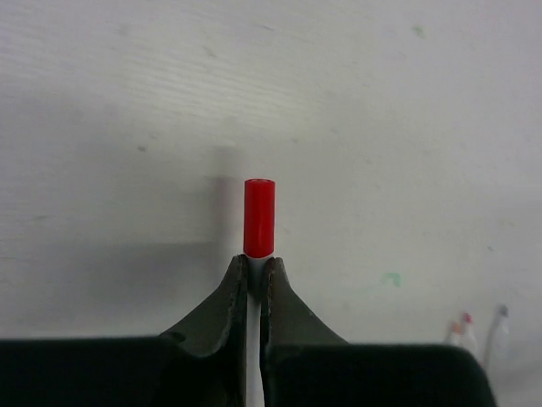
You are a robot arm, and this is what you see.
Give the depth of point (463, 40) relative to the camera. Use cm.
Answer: It's about 20.6 centimeters away.
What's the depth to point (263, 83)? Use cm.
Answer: Close to 16.4 centimeters.
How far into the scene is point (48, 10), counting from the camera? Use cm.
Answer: Maybe 12.7 centimeters.
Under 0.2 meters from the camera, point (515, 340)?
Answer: no
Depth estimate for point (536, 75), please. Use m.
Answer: Somewhere near 0.240 meters.
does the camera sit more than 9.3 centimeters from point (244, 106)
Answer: yes
